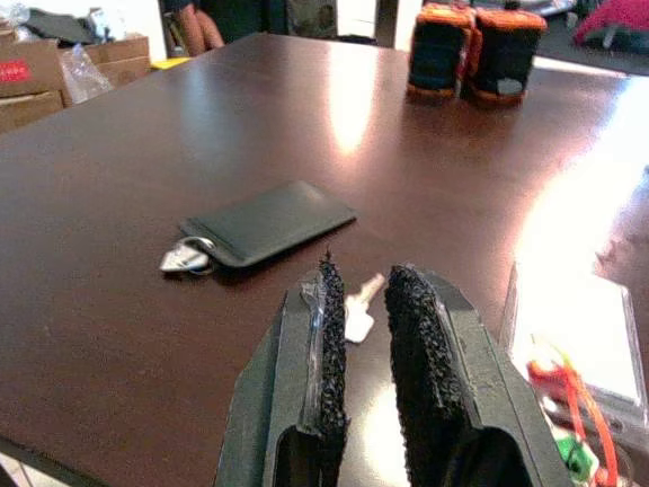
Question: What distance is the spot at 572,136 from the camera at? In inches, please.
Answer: Around 17.6 in

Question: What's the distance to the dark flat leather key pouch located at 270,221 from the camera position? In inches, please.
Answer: Around 11.5 in

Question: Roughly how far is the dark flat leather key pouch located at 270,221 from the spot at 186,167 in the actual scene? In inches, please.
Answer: Around 4.7 in

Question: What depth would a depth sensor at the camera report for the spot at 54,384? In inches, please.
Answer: Around 8.1 in

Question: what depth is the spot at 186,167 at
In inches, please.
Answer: Around 14.5 in

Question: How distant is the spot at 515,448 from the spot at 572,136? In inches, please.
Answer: Around 18.2 in

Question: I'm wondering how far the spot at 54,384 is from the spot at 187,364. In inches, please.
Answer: Around 2.3 in

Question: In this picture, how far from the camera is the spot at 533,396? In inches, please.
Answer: Around 2.8 in

